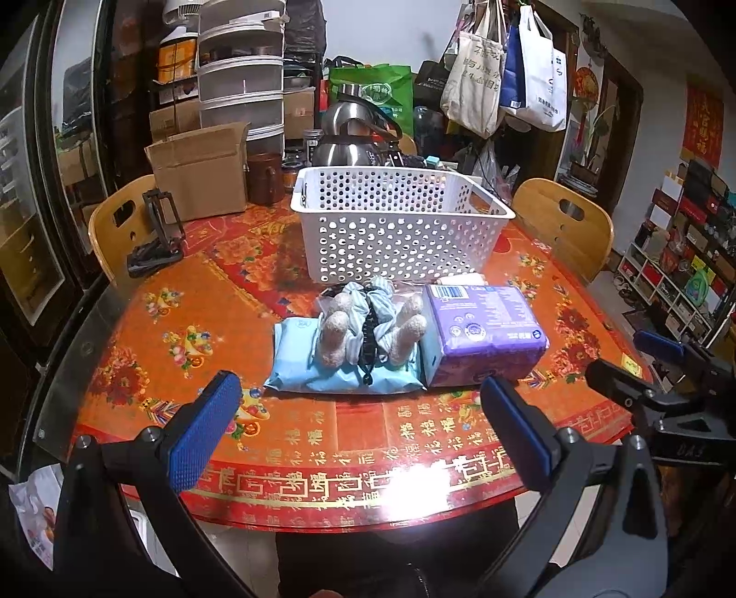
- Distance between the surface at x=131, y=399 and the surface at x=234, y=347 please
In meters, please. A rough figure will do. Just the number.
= 0.15
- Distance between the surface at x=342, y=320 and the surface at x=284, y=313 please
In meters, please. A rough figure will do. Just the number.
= 0.16
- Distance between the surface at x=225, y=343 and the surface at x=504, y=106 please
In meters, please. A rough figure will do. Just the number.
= 1.05
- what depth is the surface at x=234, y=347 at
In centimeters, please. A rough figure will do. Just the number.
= 31
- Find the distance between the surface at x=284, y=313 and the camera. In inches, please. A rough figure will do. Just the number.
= 14
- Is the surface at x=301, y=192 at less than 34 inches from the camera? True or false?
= true
